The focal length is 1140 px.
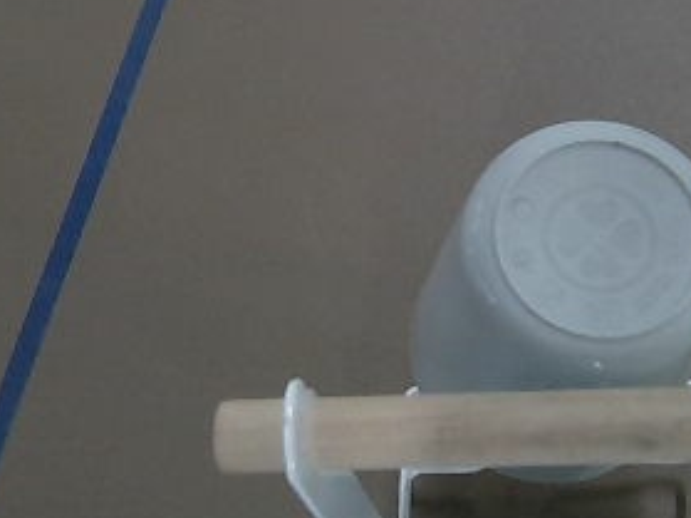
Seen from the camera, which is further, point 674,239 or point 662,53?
point 662,53

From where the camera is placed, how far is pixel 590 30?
1.456 ft

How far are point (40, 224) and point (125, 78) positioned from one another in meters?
0.07

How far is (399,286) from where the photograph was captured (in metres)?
0.41

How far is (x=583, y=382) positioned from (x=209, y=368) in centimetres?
21.0

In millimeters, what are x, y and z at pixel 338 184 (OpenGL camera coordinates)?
(-3, 28, -436)

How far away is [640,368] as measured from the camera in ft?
0.74

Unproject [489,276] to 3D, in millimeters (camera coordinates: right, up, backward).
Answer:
(29, -4, -232)

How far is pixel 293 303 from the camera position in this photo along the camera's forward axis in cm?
41.8

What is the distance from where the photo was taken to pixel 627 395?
202 millimetres

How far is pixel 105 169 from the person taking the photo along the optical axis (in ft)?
1.50

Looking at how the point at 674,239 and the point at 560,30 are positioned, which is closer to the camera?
the point at 674,239

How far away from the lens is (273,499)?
0.39m

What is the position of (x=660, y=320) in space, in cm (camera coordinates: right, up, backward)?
(6.3, -1.2, -22.6)

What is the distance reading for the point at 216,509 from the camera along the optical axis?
39.0 cm

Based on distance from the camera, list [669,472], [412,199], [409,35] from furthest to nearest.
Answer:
[409,35], [412,199], [669,472]

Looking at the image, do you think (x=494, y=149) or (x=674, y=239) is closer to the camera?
(x=674, y=239)

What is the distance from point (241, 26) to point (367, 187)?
0.10 metres

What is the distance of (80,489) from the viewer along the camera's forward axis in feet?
1.32

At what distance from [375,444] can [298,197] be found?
9.37 inches

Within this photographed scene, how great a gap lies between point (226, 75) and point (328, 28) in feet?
0.15

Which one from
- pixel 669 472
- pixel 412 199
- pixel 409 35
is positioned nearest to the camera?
pixel 669 472

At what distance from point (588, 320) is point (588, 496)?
0.15 m
